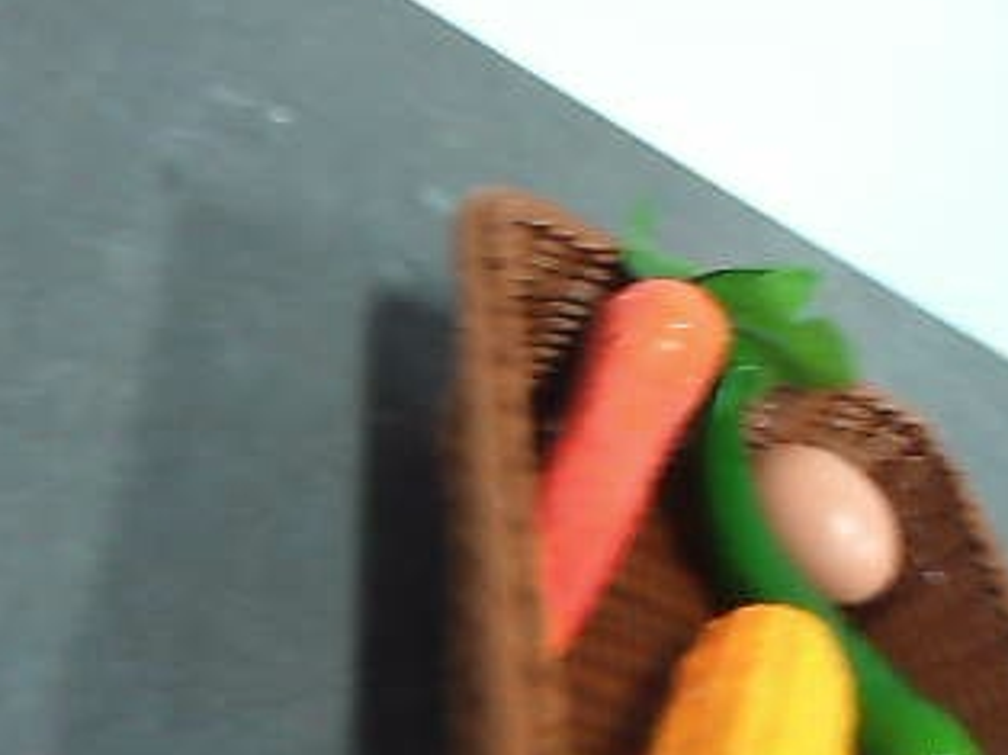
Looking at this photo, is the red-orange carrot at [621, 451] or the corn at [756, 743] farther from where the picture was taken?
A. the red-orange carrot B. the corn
A

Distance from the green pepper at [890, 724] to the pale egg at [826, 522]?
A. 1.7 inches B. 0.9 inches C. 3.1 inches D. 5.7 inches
C

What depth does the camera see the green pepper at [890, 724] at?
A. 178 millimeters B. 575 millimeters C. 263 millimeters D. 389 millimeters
D

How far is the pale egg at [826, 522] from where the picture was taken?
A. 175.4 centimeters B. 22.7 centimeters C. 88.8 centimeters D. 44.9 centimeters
D

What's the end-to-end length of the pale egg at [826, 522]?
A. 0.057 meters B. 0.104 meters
A

